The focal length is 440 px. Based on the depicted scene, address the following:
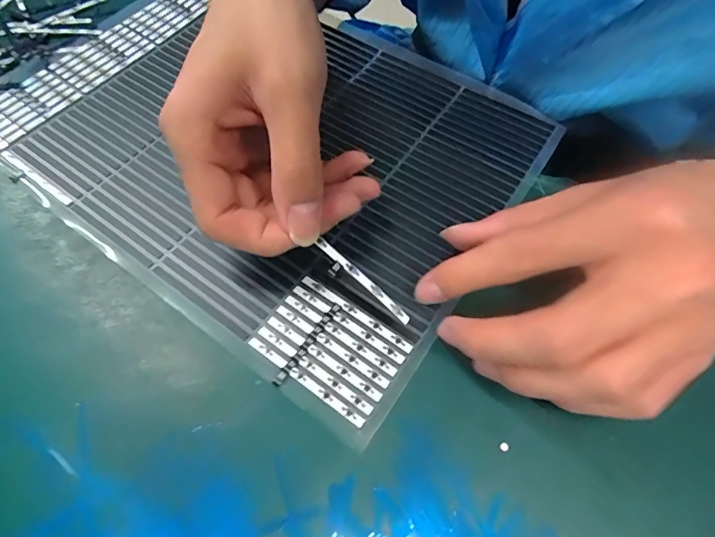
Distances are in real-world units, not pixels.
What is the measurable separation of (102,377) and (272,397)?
75 millimetres

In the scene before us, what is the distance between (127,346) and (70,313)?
0.117 ft

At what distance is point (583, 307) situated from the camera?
158mm

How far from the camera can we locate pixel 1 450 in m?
0.168

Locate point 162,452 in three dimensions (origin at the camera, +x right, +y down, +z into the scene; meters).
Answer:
(-0.079, 0.074, 0.174)

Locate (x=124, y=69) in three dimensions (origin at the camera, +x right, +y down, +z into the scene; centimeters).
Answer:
(-15.7, -13.3, 28.0)

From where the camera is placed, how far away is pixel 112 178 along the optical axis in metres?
0.236

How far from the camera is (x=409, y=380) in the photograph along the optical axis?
0.646ft

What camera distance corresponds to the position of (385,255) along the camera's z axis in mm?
229

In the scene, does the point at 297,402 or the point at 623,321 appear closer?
the point at 623,321

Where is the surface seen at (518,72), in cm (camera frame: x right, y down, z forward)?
(10.1, -12.4, 28.5)

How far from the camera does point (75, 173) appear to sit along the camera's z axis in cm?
23.5

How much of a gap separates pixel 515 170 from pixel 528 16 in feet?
0.282

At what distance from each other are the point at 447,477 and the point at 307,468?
55 mm

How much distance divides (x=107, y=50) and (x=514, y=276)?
29.7cm

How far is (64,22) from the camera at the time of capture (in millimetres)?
296

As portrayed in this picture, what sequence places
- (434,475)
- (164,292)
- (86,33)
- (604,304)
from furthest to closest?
(86,33)
(164,292)
(434,475)
(604,304)

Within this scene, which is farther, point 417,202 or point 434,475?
point 417,202

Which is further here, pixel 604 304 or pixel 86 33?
pixel 86 33

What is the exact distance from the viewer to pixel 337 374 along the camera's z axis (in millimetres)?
194

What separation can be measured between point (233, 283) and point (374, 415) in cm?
9.0

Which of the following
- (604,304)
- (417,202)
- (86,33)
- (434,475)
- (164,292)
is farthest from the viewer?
(86,33)

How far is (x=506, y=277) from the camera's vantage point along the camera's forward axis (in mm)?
186
